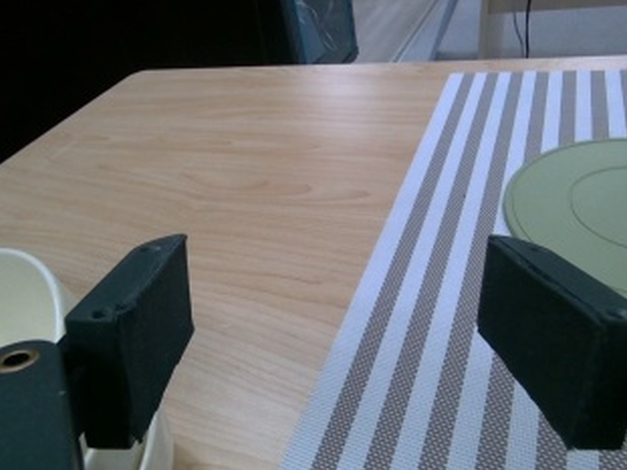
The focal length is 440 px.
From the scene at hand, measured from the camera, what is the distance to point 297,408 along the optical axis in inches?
8.87

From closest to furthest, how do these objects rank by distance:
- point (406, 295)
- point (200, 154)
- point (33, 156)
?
point (406, 295) < point (200, 154) < point (33, 156)

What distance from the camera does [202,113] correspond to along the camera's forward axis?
20.48 inches

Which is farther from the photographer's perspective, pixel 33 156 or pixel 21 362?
pixel 33 156

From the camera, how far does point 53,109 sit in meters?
1.192

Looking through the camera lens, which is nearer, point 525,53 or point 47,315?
point 47,315

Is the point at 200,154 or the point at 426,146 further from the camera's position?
the point at 200,154

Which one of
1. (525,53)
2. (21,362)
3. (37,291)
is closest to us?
(21,362)

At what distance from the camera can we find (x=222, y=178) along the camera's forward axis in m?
0.404

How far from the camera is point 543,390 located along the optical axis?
0.262 ft

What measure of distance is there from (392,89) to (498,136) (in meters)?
0.143

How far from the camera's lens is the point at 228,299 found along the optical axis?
0.290 meters

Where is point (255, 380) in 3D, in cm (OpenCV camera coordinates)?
(-3.3, 8.0, 24.1)

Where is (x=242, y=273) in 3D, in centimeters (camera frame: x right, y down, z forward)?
(-5.0, 2.7, 30.6)

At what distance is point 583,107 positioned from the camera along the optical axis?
1.236ft

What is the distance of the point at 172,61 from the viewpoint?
5.019 feet

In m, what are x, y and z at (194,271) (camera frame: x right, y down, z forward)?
(-0.087, 0.026, 0.317)

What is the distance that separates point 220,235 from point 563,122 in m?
0.296

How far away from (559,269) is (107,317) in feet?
0.260

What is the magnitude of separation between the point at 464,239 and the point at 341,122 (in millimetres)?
200

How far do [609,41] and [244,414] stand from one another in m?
2.308

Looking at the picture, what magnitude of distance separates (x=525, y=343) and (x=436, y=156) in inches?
11.75

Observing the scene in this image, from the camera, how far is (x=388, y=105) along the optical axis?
44.5 centimetres
